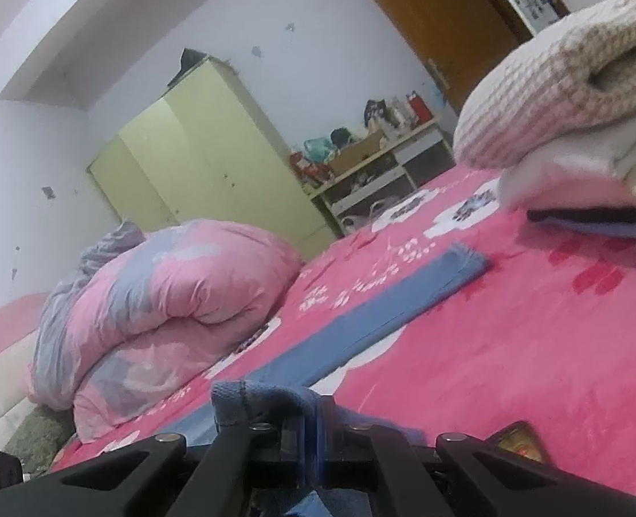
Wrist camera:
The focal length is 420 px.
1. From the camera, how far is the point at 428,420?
about 0.30 meters
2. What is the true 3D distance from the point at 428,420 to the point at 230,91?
about 2.24 meters
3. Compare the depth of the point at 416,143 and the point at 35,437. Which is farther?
the point at 416,143
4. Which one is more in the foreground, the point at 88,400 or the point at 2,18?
the point at 88,400
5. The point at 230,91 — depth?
about 2.20 meters
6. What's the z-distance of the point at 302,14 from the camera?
about 2.38 meters
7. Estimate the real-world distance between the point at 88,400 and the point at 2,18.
about 2.36 meters
